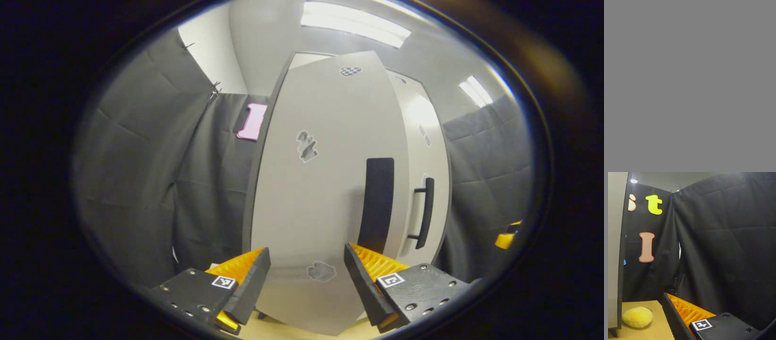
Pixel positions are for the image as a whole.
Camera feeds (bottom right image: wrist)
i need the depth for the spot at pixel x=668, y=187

about 1228 millimeters

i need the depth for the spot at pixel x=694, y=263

about 1014 millimeters

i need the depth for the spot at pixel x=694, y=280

about 986 millimeters

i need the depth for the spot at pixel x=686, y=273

about 1084 millimeters

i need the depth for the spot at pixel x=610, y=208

about 250 millimeters

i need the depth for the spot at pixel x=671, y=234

about 1150 millimeters

